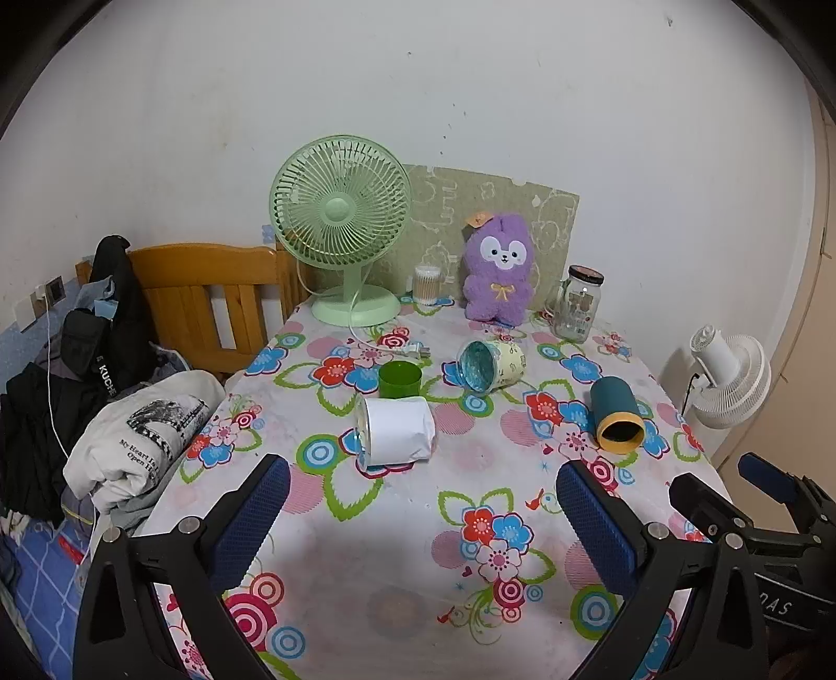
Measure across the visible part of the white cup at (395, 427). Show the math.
True span ~ 6.4 cm
Edge pixels: (395, 399), (395, 465)
Apparent span = 465 - 399 = 66 px
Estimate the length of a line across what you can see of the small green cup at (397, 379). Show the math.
True span ~ 5.2 cm
Edge pixels: (378, 379), (421, 379)
Apparent span = 421 - 378 = 43 px
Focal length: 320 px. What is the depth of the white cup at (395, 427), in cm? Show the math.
Distance = focal length * true span / apparent span = 320 * 6.4 / 66 = 31.0 cm
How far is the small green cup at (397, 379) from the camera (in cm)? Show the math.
Distance = focal length * true span / apparent span = 320 * 5.2 / 43 = 38.7 cm
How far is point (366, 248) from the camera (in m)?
0.47
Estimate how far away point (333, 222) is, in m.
0.42
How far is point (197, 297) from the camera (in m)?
0.68
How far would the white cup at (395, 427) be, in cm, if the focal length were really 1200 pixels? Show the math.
Distance = focal length * true span / apparent span = 1200 * 6.4 / 66 = 116.4 cm
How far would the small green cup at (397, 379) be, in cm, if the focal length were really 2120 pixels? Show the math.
Distance = focal length * true span / apparent span = 2120 * 5.2 / 43 = 256.4 cm
